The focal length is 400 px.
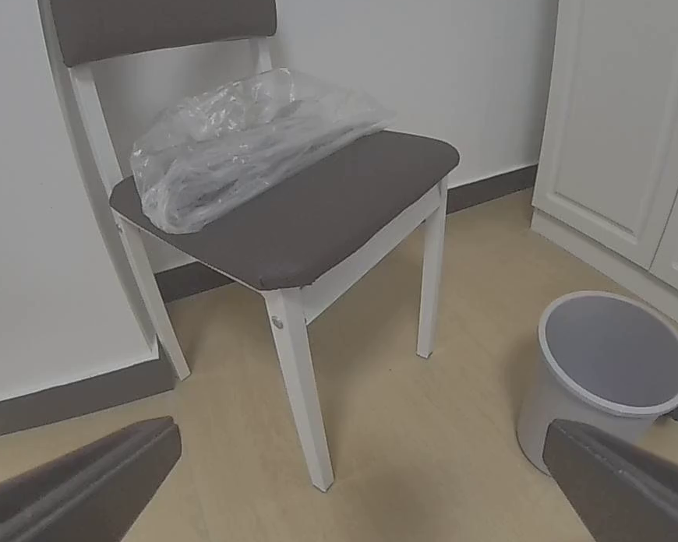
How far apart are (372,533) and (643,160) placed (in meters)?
0.913

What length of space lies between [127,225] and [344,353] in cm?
48.6

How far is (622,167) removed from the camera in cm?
79.8

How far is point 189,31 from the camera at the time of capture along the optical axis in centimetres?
52.4

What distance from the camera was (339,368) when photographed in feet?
2.634

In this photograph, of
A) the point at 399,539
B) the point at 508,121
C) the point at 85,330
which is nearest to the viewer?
the point at 399,539

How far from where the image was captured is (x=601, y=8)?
68.2cm

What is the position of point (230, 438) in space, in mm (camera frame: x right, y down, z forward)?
(-193, 299, 686)

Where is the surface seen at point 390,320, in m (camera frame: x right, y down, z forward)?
(0.114, 0.112, 0.903)

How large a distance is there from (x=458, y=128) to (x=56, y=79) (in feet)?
3.264

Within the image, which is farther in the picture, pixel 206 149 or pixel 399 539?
pixel 399 539

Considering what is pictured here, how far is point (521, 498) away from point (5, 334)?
879 millimetres

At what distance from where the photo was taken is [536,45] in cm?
105.2

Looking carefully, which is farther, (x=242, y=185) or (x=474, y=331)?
(x=474, y=331)

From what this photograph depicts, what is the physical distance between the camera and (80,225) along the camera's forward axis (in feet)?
1.770

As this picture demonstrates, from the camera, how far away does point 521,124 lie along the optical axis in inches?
47.15

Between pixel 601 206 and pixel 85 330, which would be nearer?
pixel 85 330

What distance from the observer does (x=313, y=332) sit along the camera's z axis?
2.907 feet

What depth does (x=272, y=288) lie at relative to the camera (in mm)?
345

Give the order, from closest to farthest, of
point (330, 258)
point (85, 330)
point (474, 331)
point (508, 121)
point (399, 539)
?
point (330, 258) < point (399, 539) < point (85, 330) < point (474, 331) < point (508, 121)

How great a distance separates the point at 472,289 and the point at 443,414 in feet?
1.218

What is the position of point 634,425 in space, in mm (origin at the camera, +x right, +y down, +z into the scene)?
(369, 205, 424)

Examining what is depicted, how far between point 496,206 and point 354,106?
88.7 cm
